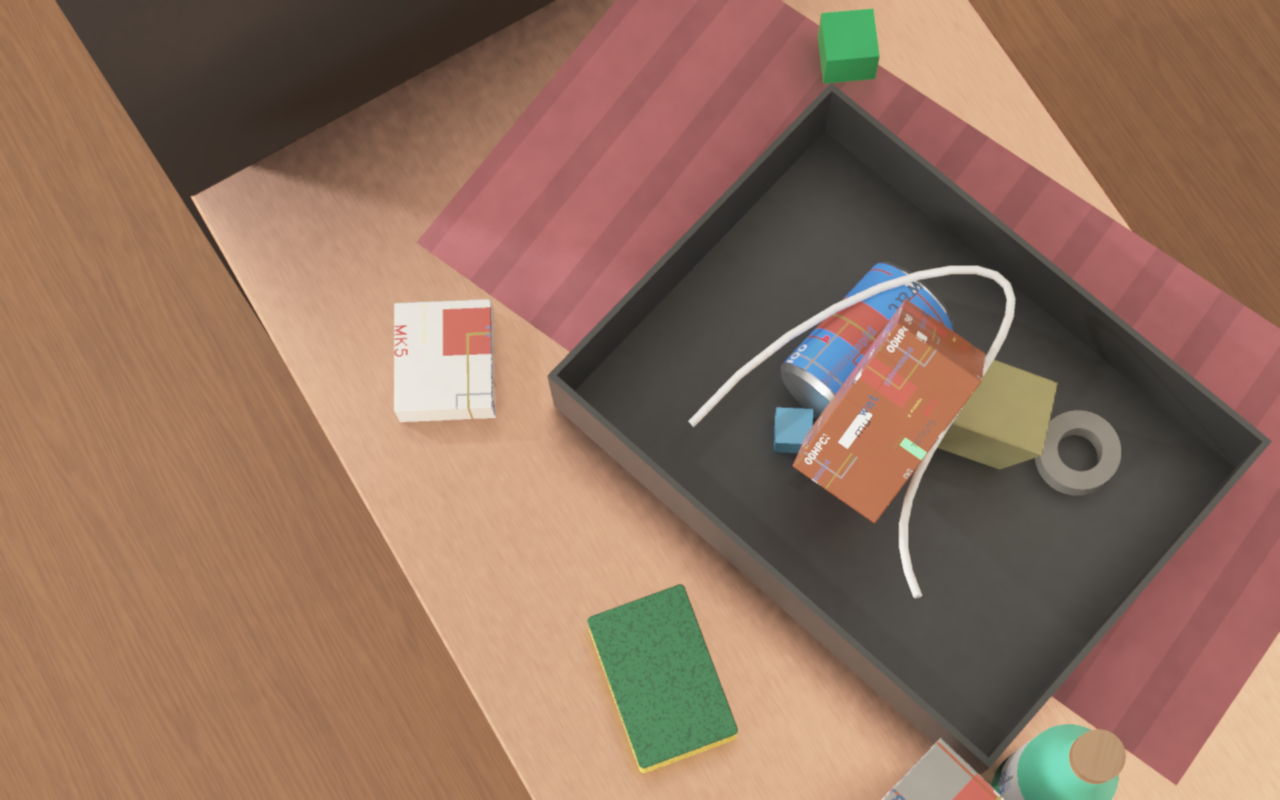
> Report the depth value at the box at (444, 360). Report lengths in m. Leave out the unit.
1.47
> The spot at (1117, 188) and the bottle at (1063, 766): which is further from the camera?
spot at (1117, 188)
> the spot at (710, 367) or the spot at (334, 593) nearer to camera
spot at (710, 367)
